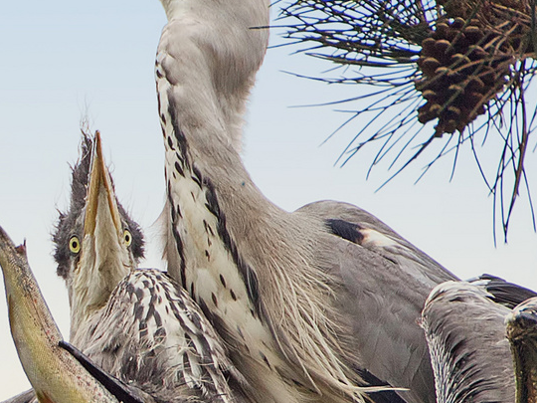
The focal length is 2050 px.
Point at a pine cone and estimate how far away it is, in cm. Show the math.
Location: (459, 74)
Edges: (436, 133), (479, 27)
Apparent size = √((479 - 436)² + (133 - 27)²) = 114 px
True size ≈ 7.9 cm
Distance = focal length × true size / apparent size = 2050 × 7.9 / 114 = 142.1 cm
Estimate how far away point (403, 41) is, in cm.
141.2
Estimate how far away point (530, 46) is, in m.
1.382
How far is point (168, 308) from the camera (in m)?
1.909
